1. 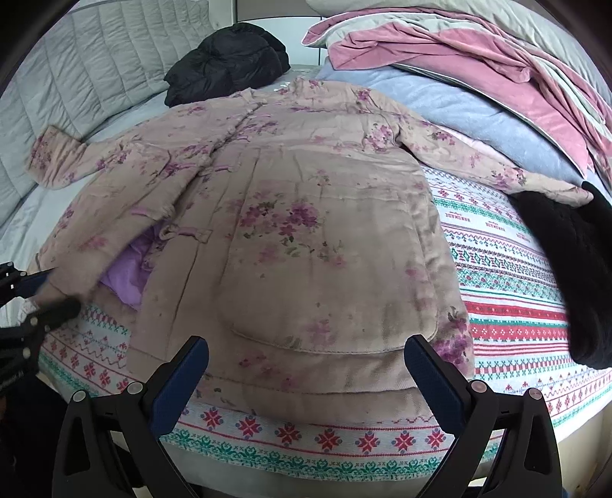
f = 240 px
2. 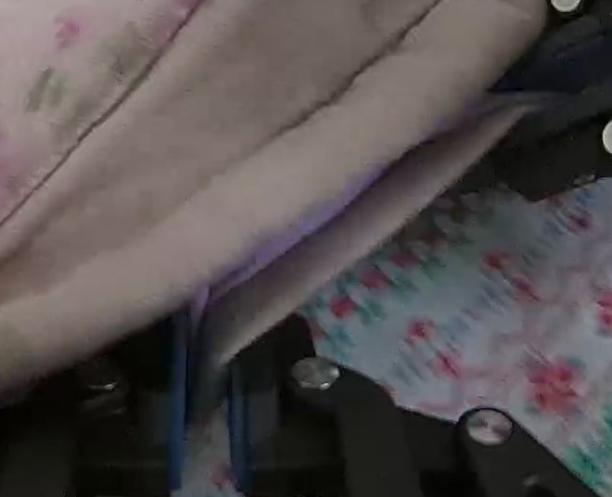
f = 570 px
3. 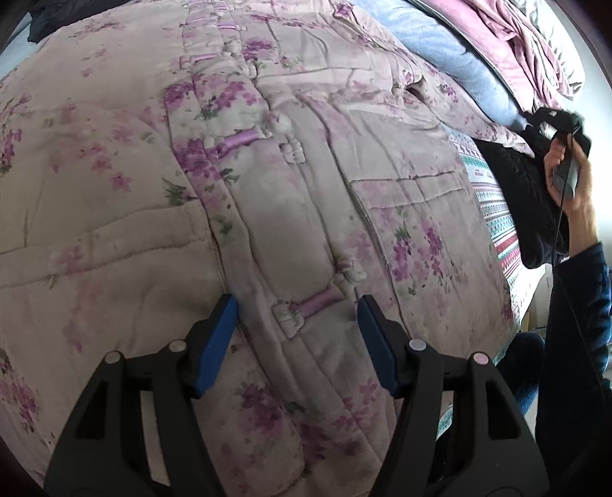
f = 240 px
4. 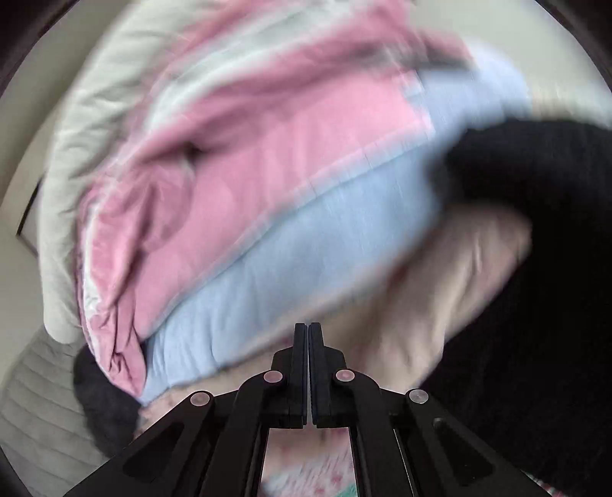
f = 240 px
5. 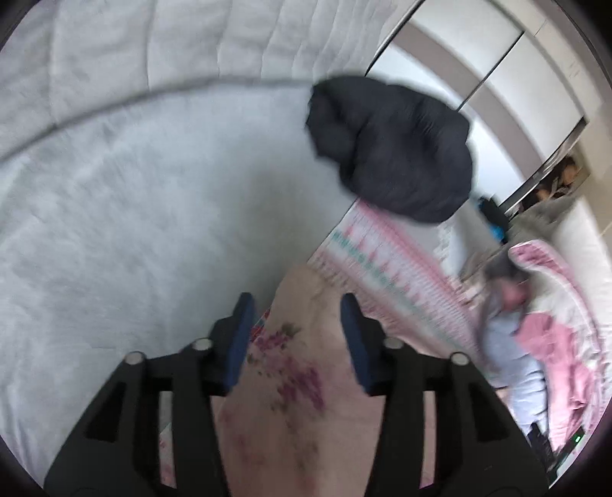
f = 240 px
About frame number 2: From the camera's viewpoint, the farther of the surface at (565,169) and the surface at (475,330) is the surface at (475,330).
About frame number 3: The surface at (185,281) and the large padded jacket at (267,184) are 7 centimeters apart.
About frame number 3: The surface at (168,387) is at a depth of 5 centimeters.
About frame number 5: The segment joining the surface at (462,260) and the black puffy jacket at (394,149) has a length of 36 centimeters.
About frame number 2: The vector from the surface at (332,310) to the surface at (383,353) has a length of 2 centimeters.
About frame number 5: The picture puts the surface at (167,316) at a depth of 18 centimeters.
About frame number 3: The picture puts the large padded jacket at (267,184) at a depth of 13 centimeters.
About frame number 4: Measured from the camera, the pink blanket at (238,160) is 21 centimeters away.
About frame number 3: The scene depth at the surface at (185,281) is 10 centimeters.
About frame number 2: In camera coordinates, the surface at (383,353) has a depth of 15 centimeters.
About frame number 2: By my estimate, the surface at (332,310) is 16 centimeters from the camera.
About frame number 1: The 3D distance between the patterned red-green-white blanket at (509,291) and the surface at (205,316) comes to 34 centimeters.
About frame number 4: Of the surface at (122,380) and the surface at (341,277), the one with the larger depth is the surface at (122,380).
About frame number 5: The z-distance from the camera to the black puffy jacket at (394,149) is 35 centimeters.
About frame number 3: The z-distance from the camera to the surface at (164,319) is 9 centimeters.
